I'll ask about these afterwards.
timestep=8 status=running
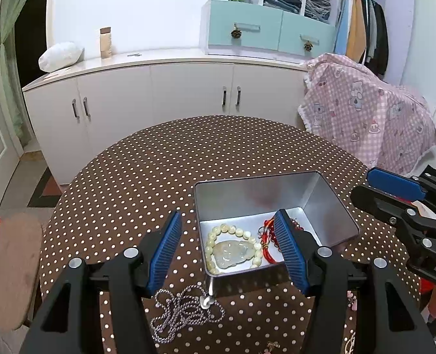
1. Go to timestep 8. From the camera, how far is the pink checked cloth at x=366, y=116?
That's 62.5 centimeters.
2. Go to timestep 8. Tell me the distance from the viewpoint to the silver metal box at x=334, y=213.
Approximately 18.3 centimeters.
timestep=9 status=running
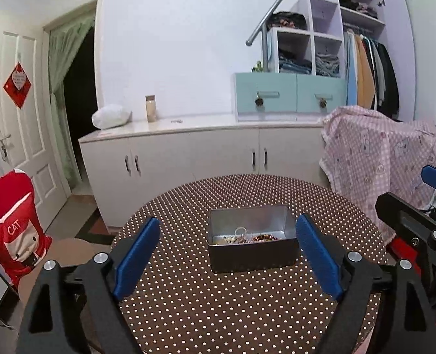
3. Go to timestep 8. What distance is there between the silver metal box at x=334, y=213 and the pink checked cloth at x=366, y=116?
About 71.3 centimeters apart.
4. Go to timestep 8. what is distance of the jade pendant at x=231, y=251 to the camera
About 19.6 centimeters.
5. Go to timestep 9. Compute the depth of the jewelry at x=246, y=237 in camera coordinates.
I'd estimate 37.1 centimeters.
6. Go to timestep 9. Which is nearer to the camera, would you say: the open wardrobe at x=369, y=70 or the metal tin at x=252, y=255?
That would be the metal tin.
